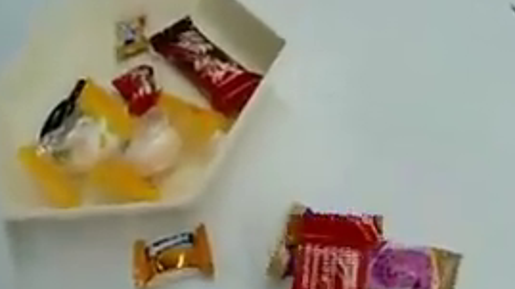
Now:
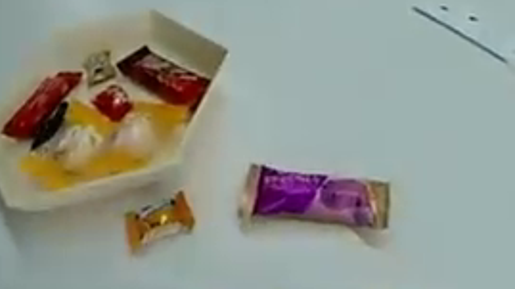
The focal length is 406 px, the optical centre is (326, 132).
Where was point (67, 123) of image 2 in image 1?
[78, 111]
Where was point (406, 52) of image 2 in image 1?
[500, 67]
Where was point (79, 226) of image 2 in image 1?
[83, 244]
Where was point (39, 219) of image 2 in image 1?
[41, 224]
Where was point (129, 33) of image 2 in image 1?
out of view
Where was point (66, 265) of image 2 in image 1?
out of view
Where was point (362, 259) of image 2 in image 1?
out of view
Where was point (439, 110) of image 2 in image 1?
out of view
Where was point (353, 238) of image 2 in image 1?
out of view
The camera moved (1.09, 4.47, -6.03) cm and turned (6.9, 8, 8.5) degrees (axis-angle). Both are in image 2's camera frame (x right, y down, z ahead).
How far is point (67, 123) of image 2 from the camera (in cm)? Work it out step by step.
Same point in image 1: (78, 111)
Lens distortion: too large to triangulate
Estimated depth ≈ 25.7 cm
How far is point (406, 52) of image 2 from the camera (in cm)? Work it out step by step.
Same point in image 1: (500, 67)
Lens distortion: too large to triangulate
Estimated depth ≈ 36.9 cm
